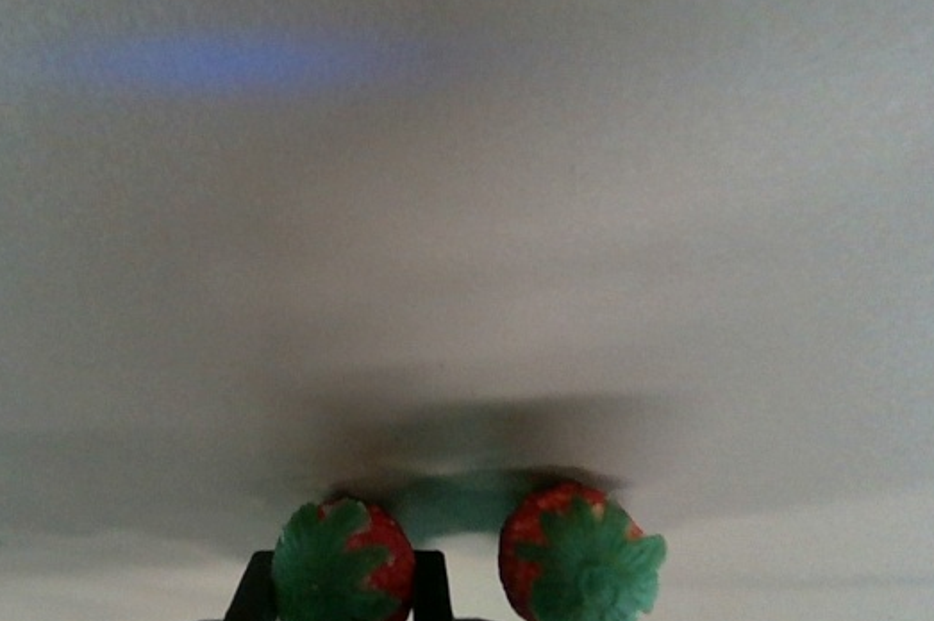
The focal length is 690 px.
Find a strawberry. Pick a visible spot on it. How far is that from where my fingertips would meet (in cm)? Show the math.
Where the fingertips would meet: at (348, 587), depth ≈ 16.4 cm
Strawberry: at (581, 564), depth ≈ 12.8 cm
Ahead = object depth - fingertip depth = 12.8 - 16.4 = -3.6 cm
Right of the fingertips ≈ 4.6 cm
Down from the fingertips ≈ -1.7 cm
Straight-line distance = √(ahead² + right² + down²) = √((-3.6)² + 4.6² + (-1.7)²) = 6.1 cm
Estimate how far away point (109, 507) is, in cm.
15.4
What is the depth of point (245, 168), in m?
0.094
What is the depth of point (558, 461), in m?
0.139
